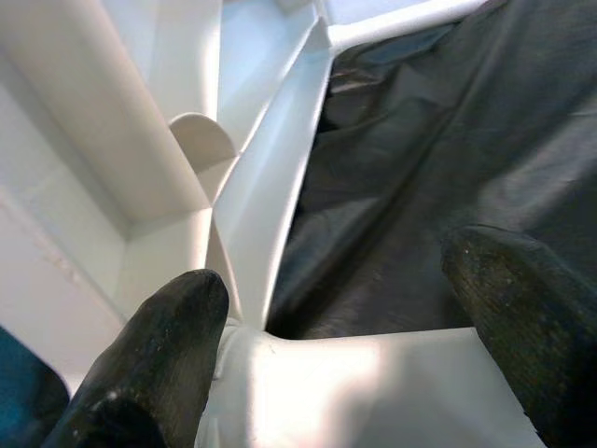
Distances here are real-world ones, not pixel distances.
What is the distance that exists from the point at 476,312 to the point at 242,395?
64 mm

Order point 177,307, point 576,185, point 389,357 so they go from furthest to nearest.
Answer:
point 576,185 → point 389,357 → point 177,307

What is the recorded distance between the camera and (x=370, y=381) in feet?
0.33

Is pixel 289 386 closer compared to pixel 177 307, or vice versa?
pixel 177 307

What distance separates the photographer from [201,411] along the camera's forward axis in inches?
3.32

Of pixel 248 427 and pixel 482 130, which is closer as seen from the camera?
pixel 248 427

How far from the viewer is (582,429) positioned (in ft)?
0.20

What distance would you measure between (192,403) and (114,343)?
0.02 m

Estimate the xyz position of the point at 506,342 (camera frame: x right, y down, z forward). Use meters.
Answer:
(0.042, 0.025, 0.076)

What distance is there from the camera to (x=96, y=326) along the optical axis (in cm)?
9.1

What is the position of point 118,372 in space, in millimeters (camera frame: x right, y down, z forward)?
(-29, 24, 60)

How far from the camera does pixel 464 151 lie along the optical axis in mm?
269

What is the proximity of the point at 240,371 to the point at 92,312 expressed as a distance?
40mm

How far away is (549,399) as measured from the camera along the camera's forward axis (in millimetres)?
64

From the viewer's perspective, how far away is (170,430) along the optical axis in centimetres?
6.6

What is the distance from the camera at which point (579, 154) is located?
233mm

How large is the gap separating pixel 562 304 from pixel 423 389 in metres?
0.04

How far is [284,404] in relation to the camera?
10.4cm

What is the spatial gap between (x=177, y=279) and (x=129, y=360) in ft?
0.09

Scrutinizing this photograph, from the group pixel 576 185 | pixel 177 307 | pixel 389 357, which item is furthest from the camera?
pixel 576 185

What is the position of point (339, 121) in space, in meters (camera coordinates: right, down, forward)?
(0.038, -0.093, 0.358)

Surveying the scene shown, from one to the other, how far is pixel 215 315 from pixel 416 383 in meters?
0.05

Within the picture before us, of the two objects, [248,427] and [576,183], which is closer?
[248,427]
